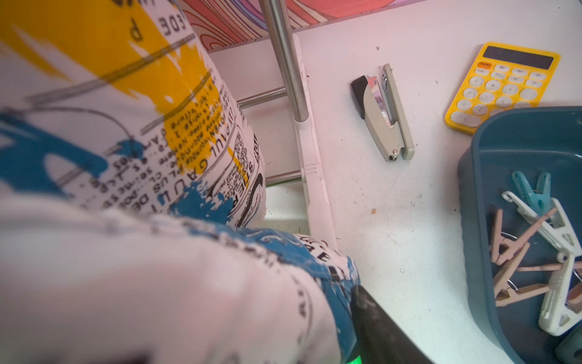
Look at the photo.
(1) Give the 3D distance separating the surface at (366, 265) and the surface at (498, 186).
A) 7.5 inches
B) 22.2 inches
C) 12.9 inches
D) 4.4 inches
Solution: A
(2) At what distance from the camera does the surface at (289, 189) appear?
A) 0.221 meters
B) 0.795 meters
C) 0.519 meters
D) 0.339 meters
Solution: D
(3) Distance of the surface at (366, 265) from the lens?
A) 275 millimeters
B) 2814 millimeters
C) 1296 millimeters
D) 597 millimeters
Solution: A
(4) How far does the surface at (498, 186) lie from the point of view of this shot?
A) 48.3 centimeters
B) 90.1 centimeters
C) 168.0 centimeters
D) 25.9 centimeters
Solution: D
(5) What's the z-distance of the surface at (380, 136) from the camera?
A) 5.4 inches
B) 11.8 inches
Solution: B
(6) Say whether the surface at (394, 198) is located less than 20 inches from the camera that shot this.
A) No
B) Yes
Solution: B
